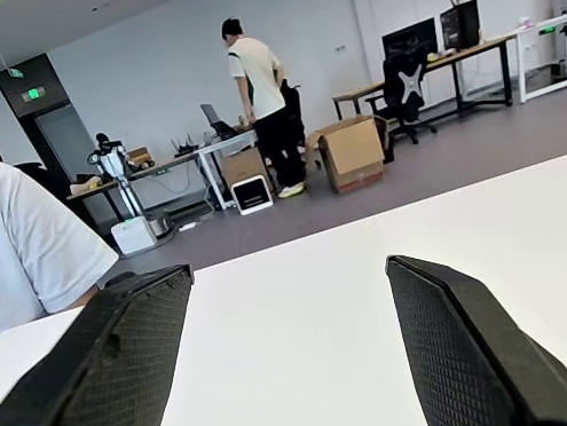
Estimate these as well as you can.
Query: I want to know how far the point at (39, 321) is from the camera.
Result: 0.625 meters from the camera.
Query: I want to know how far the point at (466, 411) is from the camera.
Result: 0.059 meters from the camera.
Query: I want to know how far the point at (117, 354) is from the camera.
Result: 0.059 meters from the camera.
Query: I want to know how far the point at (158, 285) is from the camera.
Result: 0.079 meters from the camera.
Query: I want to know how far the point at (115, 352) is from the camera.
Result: 0.058 meters from the camera.
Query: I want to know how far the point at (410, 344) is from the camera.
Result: 0.084 meters from the camera.
